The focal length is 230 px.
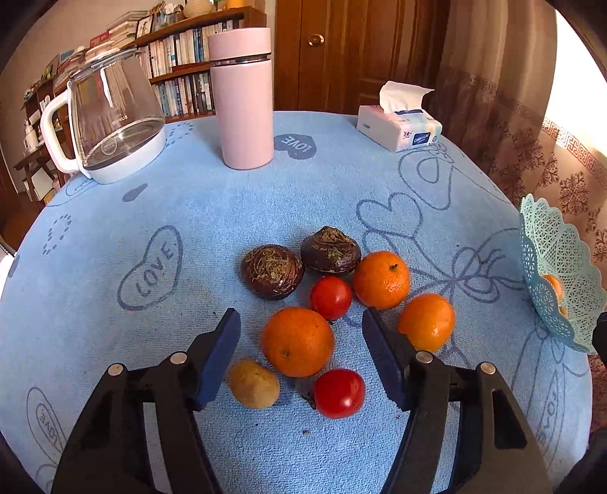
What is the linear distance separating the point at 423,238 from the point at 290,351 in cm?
15.9

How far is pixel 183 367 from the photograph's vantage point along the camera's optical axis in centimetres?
6.6

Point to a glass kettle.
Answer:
[114,114]

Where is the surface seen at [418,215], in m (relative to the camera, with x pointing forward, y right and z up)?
(0.213, 0.119, 0.036)

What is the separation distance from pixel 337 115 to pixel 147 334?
1.405 ft

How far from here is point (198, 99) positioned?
2.955 feet

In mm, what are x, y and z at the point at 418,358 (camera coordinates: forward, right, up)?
(71, 43, -39)

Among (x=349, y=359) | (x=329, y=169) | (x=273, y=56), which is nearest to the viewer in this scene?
(x=349, y=359)

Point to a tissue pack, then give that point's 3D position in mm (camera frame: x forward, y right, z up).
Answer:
(398, 125), at (271, 136, 173)

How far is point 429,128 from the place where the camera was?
296 mm

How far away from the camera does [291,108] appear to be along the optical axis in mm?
1066

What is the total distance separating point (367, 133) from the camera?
0.329 metres

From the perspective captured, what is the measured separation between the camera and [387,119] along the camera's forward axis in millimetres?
282

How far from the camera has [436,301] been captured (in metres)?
0.123

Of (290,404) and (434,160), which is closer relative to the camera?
(290,404)

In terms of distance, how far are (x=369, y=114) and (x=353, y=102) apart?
2.920 ft

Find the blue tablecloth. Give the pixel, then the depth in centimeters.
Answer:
(212,213), 20.0 centimeters

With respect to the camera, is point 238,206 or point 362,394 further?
point 238,206

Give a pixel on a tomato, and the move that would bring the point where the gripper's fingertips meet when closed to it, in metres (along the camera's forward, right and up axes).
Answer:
(338, 392), offset (-0.033, 0.019, -0.035)

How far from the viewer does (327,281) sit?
0.139 meters

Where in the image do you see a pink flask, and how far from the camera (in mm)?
[242,99], 189 mm

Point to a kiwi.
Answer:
[253, 384]
